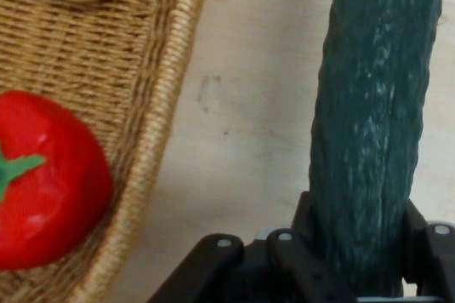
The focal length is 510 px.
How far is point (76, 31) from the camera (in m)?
0.293
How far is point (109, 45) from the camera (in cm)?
29.0
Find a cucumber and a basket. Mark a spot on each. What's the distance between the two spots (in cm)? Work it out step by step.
Cucumber: pixel (385, 9), depth ~ 15.2 cm
Basket: pixel (110, 57), depth ~ 28.7 cm
Gap in the image plane ~ 12.3 cm
Depth gap = 28.7 - 15.2 = 13.5 cm
Total distance = sqrt(gap in the image plane**2 + depth gap**2) = sqrt(12.3**2 + 13.5**2) = 18.3 cm
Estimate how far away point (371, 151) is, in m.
0.155
